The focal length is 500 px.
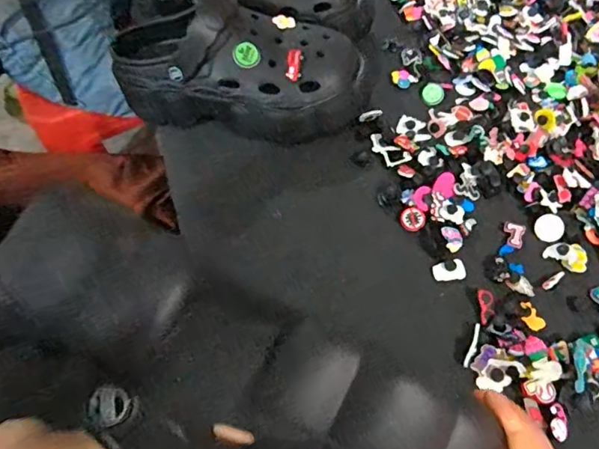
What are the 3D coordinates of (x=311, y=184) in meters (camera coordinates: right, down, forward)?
(0.015, -0.043, 0.539)

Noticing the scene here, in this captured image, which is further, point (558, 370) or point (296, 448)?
point (558, 370)

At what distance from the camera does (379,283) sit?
18.14 inches

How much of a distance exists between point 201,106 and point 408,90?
23.8 centimetres

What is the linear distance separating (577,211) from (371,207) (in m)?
0.21

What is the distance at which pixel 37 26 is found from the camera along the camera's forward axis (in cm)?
95.0

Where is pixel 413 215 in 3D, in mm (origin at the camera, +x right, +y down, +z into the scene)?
(116, -9, 488)

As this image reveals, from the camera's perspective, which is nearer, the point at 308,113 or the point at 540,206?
the point at 540,206

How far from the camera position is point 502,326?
1.356 ft

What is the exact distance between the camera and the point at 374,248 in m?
0.48

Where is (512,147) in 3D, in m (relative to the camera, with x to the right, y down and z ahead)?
(0.232, -0.085, 0.510)

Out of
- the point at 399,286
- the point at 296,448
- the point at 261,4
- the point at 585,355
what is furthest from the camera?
the point at 261,4

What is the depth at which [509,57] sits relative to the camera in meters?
0.58

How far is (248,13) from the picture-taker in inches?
22.01

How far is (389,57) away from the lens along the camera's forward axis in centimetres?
62.3

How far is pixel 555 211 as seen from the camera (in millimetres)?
462

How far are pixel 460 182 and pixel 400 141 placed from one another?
0.08 metres

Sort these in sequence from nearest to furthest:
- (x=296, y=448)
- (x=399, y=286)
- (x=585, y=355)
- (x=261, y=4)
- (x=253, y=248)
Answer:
(x=296, y=448), (x=585, y=355), (x=399, y=286), (x=253, y=248), (x=261, y=4)

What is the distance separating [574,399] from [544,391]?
2.7 centimetres

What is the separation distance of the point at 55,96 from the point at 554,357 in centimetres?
98.2

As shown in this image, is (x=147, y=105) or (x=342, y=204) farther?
(x=147, y=105)

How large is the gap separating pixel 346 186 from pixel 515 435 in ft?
1.16

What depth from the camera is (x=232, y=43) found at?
0.53m
